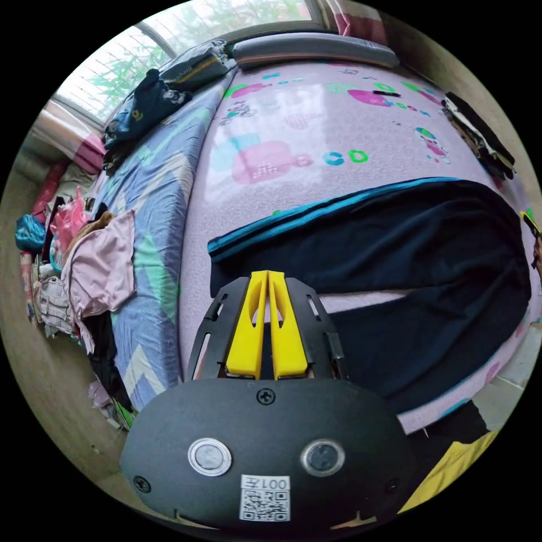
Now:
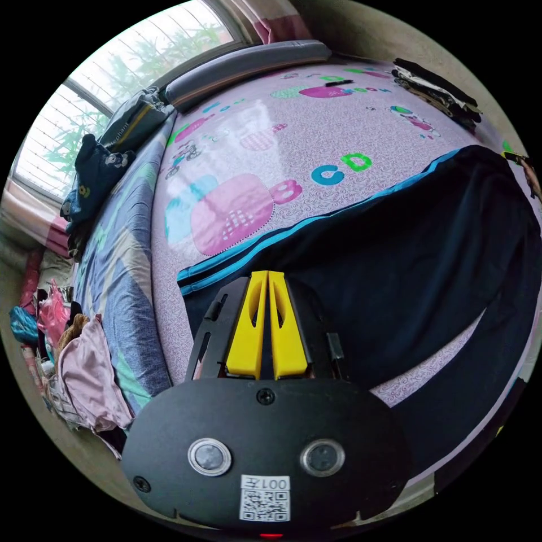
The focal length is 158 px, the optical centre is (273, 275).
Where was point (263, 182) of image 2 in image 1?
[290, 151]
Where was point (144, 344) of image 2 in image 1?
[173, 229]
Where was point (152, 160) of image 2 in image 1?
[210, 107]
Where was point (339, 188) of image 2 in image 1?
[335, 168]
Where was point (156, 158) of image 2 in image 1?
[213, 106]
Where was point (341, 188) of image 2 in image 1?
[337, 169]
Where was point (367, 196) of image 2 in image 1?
[352, 178]
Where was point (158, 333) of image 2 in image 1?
[184, 228]
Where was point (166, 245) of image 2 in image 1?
[209, 172]
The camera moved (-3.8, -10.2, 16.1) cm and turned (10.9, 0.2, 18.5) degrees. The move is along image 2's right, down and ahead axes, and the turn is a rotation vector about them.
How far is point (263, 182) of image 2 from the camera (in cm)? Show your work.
In image 1: (290, 151)
Lens distortion: too large to triangulate
Depth by eye: about 29.5 cm
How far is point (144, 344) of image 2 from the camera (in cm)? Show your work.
In image 1: (173, 229)
Lens distortion: too large to triangulate
Depth by eye: about 24.5 cm
